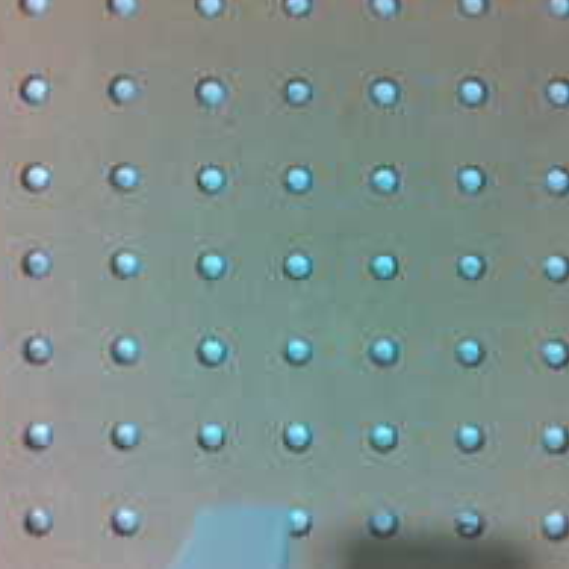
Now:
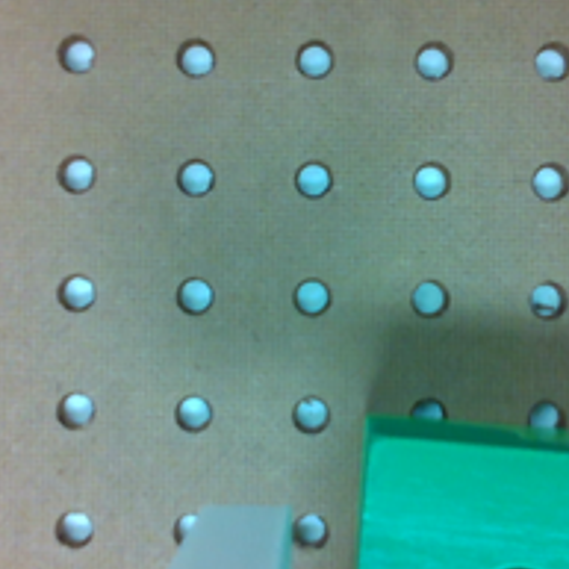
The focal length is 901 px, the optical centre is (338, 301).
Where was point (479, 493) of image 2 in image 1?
out of view
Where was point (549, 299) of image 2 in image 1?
[471, 520]
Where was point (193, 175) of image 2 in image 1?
[209, 433]
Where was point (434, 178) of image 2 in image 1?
[386, 434]
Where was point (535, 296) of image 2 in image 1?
[461, 518]
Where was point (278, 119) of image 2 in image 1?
[271, 394]
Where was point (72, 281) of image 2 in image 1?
[121, 512]
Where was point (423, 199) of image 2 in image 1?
[377, 450]
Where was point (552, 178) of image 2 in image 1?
[472, 433]
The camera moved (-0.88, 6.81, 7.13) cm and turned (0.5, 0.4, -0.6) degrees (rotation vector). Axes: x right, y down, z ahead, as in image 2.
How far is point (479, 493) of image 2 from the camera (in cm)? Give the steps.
Match in image 1: out of view, so can't triangulate
Depth ≈ 16.3 cm
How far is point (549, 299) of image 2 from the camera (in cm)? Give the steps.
Match in image 1: (471, 520)
Lens distortion: small
Without the rotation = (471, 520) rotated by (-0.5, -0.4, 0.6) degrees = (463, 529)
Parallax in y = 529 − 299 = 230 px
Pixels from centre = 529 − 301 = 228 px
Depth = (focal length × move down − pixels from centre × move ahead) ÷ parallax = (901 × 6.81 − 228 × 7.13) ÷ 230 = (6135.81 − 1625.64) ÷ 230 = 4510.17 ÷ 230 = 19.6 cm
